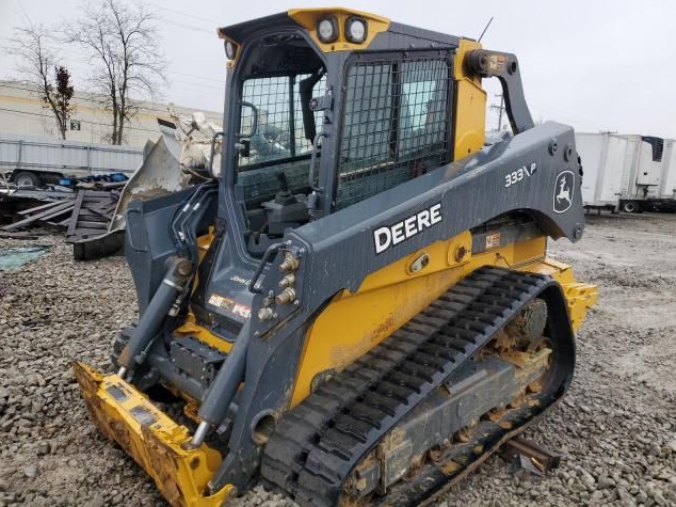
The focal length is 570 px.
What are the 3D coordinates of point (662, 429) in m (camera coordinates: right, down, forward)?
(2.19, 1.18, 3.85)

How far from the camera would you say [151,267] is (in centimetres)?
355

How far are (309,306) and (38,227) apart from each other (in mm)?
10262

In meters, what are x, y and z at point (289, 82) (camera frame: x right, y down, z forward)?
(-0.33, -1.17, 3.93)

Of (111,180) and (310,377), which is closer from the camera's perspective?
(310,377)

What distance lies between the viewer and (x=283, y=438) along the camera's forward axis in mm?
2483

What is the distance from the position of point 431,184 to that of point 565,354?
1.83m

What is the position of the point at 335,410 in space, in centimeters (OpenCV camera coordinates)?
(-1, 70, 254)

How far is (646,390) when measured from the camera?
14.8 feet

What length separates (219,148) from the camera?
19.5 ft

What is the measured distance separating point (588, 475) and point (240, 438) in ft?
6.72

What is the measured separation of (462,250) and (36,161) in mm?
19695

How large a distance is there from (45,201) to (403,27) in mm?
10994

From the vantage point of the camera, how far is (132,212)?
3.56 metres

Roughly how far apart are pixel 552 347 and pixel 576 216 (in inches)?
36.9

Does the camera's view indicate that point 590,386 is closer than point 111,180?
Yes

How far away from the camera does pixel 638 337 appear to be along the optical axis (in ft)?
19.2

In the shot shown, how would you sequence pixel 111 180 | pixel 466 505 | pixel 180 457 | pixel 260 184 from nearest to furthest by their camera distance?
pixel 180 457 → pixel 466 505 → pixel 260 184 → pixel 111 180

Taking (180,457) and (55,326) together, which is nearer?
(180,457)

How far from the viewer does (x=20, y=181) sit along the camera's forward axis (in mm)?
18057

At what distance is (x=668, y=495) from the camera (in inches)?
121

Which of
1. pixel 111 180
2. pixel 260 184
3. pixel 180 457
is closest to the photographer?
pixel 180 457

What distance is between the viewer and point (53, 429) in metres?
3.47
